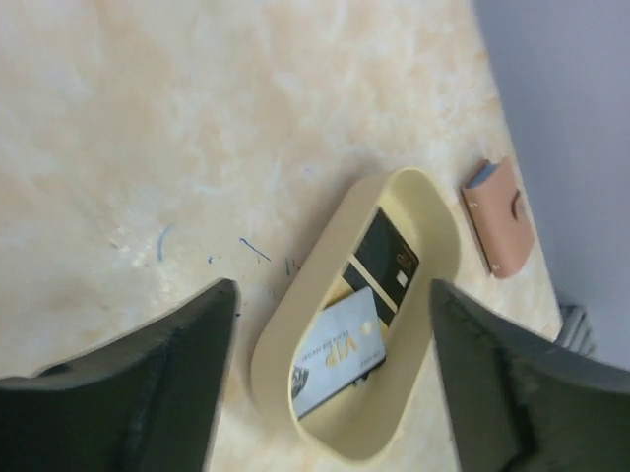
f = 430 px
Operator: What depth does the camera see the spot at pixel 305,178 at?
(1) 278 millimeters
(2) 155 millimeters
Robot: (1) 278 millimeters
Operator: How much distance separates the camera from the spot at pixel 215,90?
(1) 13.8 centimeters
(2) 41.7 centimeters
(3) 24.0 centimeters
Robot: (3) 24.0 centimeters
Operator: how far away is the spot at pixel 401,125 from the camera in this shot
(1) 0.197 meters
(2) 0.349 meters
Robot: (2) 0.349 meters
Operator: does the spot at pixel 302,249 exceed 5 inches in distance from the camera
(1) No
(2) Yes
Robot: (2) Yes
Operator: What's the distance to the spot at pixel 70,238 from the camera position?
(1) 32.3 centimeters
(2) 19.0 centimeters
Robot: (2) 19.0 centimeters
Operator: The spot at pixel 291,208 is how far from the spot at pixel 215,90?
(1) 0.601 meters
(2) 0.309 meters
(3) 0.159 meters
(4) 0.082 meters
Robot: (4) 0.082 meters
